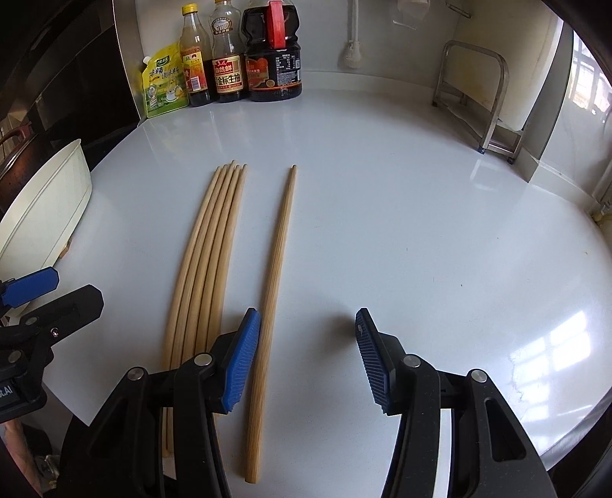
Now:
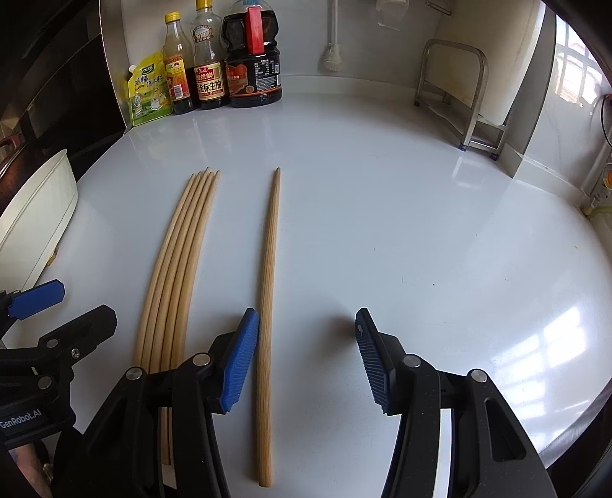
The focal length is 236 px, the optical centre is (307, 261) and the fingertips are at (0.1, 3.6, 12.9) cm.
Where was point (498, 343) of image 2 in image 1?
[504, 345]
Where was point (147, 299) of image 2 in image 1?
[176, 293]
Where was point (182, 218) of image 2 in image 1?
[210, 211]
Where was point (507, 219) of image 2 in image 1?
[522, 224]
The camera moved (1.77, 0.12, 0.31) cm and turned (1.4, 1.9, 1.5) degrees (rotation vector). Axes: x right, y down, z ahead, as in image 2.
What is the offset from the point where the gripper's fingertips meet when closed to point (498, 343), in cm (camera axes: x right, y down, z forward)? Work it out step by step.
Same point in image 1: (504, 345)
Lens distortion: too large to triangulate
Depth ≈ 11.4 cm
Right of the camera ≈ 13.0 cm
Down from the camera ≈ 5.5 cm
From the fingertips = (right, down, depth) − fingertips = (13.0, 5.5, 11.4) − (0.1, 3.6, 12.9) = (12.9, 1.9, -1.5) cm
Would the fingertips close on that exact spot? no
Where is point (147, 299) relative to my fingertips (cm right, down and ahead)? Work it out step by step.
Same point in image 1: (176, 293)
Lens distortion: too large to triangulate
Depth ≈ 13.0 cm
Right of the camera ≈ -10.7 cm
Down from the camera ≈ 2.5 cm
From the fingertips = (right, down, depth) − fingertips = (-10.7, 2.5, 13.0) − (0.1, 3.6, 12.9) = (-10.8, -1.1, 0.1) cm
Would the fingertips close on that exact spot? no
